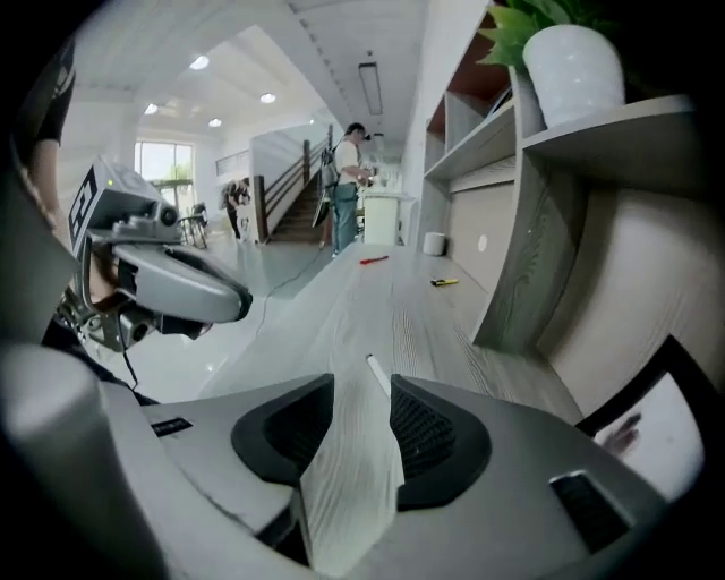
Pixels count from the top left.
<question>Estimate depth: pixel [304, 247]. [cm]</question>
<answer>about 273.9 cm</answer>
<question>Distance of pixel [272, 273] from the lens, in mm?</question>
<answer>about 1736 mm</answer>
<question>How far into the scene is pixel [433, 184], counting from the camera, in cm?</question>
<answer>about 63.4 cm</answer>
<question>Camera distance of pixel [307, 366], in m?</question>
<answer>about 0.190 m</answer>
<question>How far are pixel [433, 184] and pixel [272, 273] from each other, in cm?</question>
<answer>about 171.3 cm</answer>
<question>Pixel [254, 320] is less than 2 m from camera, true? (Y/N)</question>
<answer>Y</answer>
